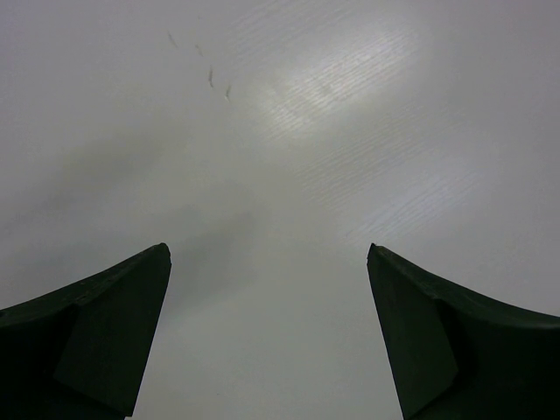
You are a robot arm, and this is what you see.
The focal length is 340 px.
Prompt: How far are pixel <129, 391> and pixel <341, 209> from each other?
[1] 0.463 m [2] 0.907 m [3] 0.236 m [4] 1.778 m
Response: 3

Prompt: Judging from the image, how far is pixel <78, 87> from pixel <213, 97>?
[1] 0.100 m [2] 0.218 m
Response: 1

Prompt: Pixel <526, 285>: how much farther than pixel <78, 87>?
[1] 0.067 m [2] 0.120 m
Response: 2

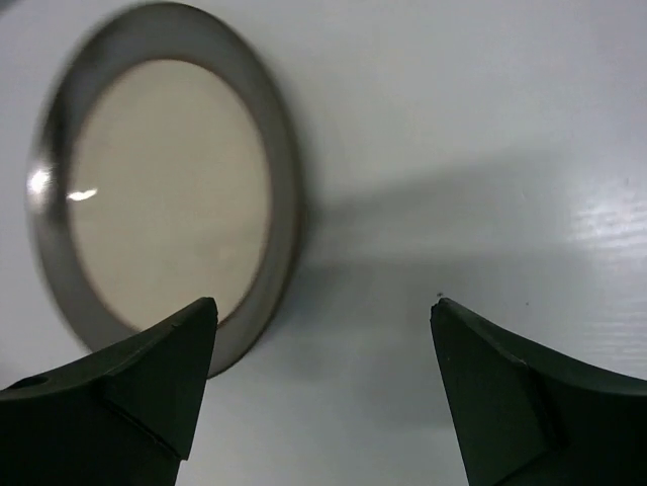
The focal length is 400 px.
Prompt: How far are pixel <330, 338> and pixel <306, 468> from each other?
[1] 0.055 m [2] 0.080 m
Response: 2

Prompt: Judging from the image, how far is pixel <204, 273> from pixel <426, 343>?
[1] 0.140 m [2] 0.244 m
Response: 1

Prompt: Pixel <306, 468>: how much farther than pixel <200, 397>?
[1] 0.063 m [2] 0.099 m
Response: 2

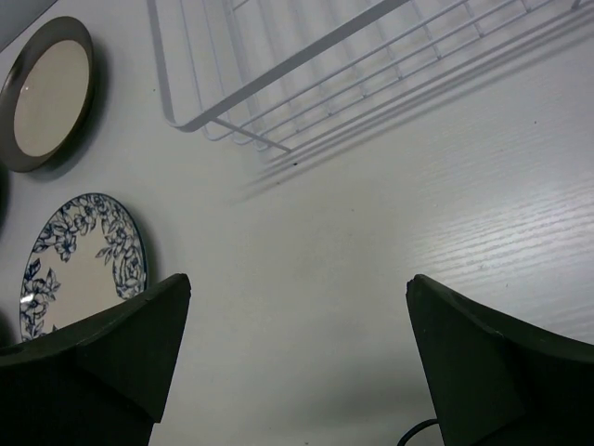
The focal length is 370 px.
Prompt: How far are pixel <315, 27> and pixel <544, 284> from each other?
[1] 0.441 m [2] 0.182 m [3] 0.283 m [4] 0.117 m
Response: 3

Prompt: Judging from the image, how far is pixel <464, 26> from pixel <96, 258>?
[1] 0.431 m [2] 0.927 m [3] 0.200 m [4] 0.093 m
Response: 1

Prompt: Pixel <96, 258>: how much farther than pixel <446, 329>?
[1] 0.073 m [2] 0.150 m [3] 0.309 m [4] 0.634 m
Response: 3

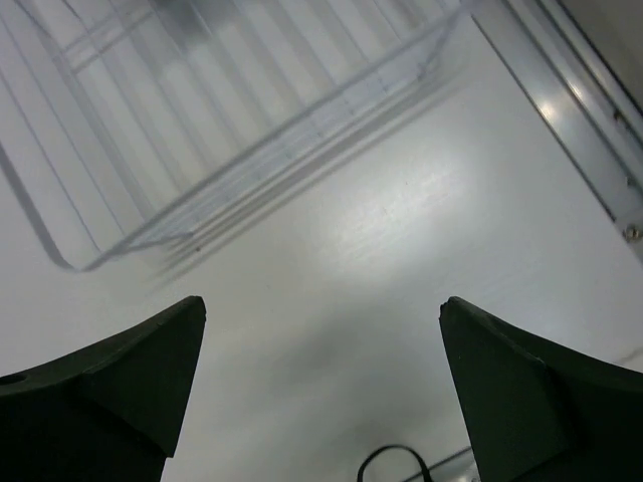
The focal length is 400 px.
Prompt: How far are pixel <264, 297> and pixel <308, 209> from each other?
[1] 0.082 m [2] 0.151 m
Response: 1

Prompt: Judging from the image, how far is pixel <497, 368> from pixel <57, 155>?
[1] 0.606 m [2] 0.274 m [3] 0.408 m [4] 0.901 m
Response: 3

